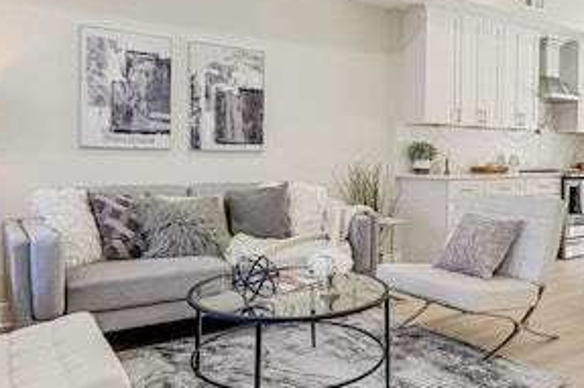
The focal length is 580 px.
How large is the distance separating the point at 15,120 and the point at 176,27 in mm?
1295

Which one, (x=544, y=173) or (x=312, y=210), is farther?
(x=544, y=173)

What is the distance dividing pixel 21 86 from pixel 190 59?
116 cm

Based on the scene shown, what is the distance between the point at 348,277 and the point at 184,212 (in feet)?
4.22

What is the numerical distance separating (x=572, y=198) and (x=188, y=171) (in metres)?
4.31

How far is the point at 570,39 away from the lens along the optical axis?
6403 millimetres

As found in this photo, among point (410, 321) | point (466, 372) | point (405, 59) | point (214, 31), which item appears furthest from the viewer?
point (405, 59)

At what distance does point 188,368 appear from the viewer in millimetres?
3142

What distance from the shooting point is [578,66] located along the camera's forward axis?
6.55m

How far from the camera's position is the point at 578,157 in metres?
7.08

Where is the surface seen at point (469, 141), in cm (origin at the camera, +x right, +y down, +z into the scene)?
(195, -58, 611)

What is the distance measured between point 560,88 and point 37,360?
606 centimetres

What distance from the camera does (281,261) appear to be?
157 inches

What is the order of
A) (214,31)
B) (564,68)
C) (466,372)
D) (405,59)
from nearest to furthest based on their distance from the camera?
1. (466,372)
2. (214,31)
3. (405,59)
4. (564,68)

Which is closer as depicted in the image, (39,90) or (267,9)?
(39,90)

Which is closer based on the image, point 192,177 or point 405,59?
point 192,177

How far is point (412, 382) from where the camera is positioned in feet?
9.38

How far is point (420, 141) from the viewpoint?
5768mm

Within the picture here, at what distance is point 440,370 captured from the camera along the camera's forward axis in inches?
118

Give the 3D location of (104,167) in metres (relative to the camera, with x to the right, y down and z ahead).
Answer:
(-1.30, -0.20, 4.33)

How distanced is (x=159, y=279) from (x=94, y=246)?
557 millimetres

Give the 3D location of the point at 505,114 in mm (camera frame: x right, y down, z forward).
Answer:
(2303, -851, 5926)

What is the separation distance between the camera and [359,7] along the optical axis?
537 centimetres
